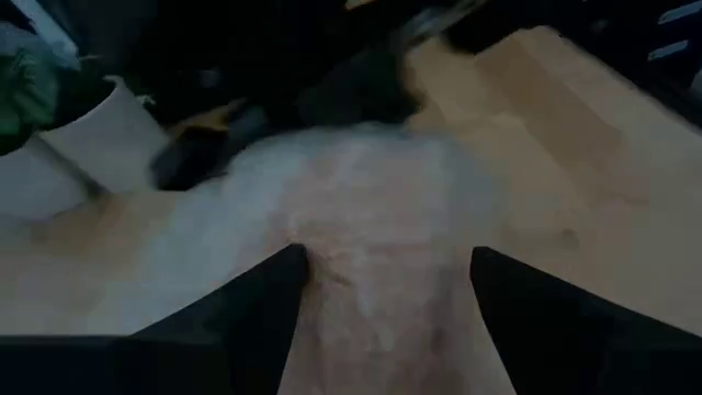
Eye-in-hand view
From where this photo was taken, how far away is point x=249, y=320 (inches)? 2.6 inches.
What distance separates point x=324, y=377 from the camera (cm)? 10.5 centimetres.
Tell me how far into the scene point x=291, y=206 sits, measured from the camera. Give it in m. 0.124 metres.
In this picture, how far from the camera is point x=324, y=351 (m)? 0.105 metres.
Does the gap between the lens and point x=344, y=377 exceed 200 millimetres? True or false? False.
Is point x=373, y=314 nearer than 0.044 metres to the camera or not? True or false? False.
